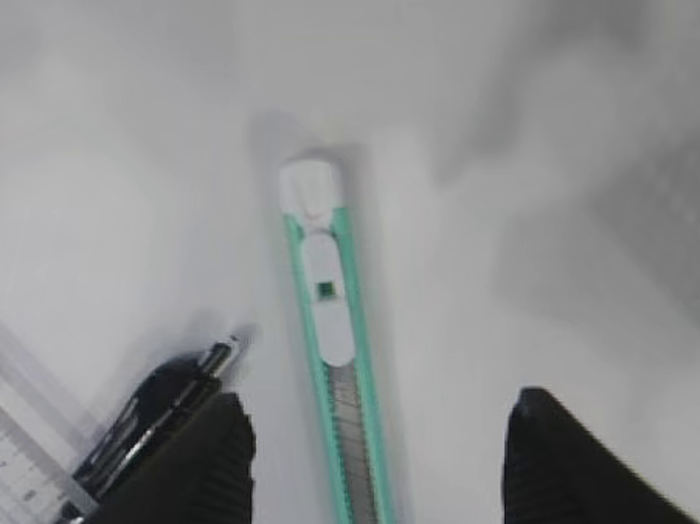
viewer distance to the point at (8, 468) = 192mm
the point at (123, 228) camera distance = 189mm
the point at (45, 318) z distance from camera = 194mm
